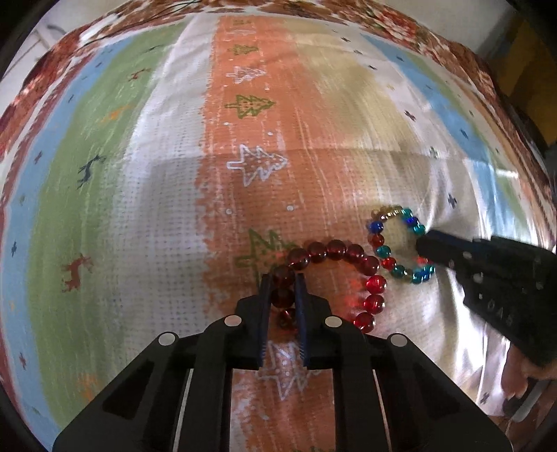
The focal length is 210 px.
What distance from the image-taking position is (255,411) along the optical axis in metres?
0.090

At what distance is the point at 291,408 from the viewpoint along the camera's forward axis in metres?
0.094

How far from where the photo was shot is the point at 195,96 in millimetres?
163

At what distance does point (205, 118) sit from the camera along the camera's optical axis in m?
0.154

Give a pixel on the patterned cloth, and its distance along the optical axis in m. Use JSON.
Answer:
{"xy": [156, 208], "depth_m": 0.121}

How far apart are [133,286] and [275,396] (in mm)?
105

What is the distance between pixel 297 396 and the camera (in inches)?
3.83

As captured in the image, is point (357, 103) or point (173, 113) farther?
point (357, 103)

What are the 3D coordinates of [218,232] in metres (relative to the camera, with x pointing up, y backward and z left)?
(-0.002, -0.124, 0.038)

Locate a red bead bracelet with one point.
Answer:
(348, 253)

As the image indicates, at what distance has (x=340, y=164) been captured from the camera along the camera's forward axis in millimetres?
155

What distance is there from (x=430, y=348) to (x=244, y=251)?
0.157m

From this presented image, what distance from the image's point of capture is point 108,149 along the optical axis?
0.421ft

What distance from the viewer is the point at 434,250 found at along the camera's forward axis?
0.126m

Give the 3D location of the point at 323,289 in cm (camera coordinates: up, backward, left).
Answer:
(-3.6, -12.4, -2.5)

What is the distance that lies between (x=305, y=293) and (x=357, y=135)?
0.147m

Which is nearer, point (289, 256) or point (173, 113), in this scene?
point (289, 256)

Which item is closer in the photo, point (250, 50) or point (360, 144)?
point (360, 144)

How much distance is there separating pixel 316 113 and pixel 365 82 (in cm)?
11.9

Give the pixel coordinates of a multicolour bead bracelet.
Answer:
[381,239]
